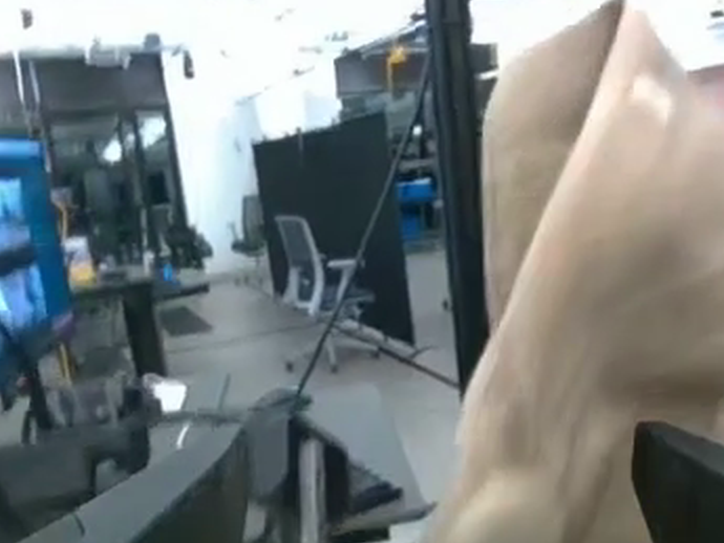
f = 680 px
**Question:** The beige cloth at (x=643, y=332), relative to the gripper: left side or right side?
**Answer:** right

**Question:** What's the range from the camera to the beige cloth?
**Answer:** 11 cm

